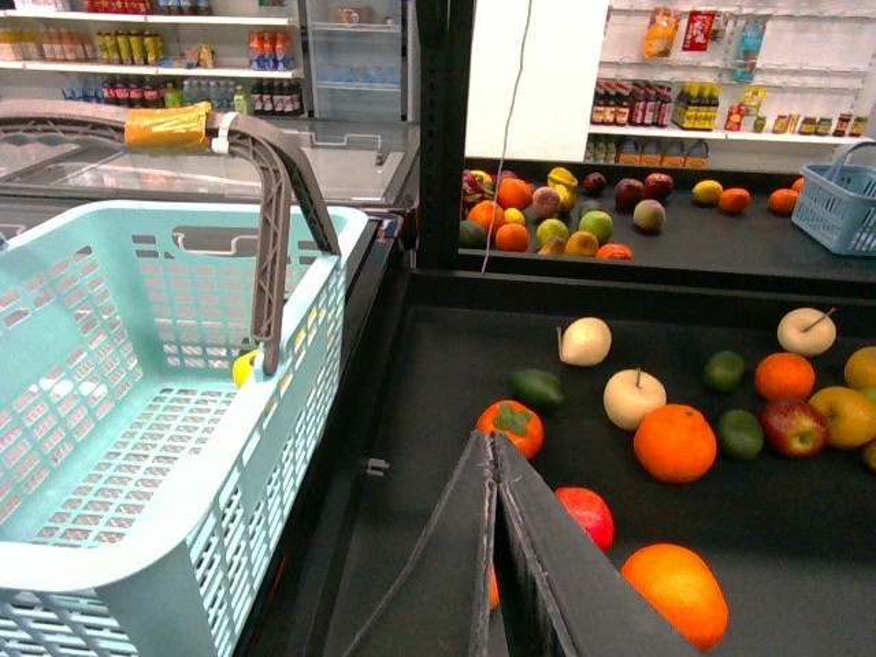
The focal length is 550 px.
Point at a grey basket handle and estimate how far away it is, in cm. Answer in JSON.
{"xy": [49, 122], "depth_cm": 29.2}
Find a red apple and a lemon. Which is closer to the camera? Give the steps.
Red apple: at (795, 424), depth ≈ 70.3 cm
Lemon: at (706, 190), depth ≈ 156.4 cm
Comparison: 70.3 < 156.4
Answer: red apple
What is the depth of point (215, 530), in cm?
26.9
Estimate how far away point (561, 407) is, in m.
0.792
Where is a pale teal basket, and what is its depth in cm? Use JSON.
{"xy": [151, 472], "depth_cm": 46.8}
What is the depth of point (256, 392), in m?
0.273
